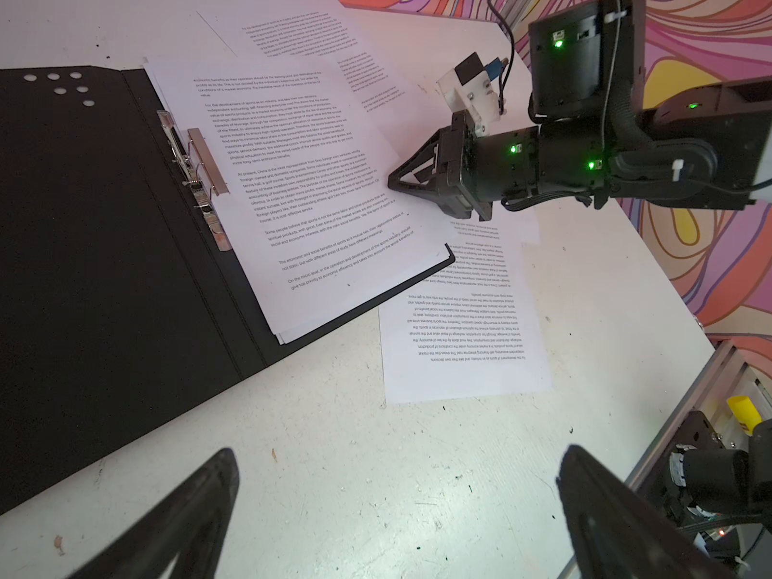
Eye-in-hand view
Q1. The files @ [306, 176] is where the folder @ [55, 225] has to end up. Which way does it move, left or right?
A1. right

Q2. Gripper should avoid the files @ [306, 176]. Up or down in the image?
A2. down

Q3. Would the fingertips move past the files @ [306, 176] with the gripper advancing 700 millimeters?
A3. yes

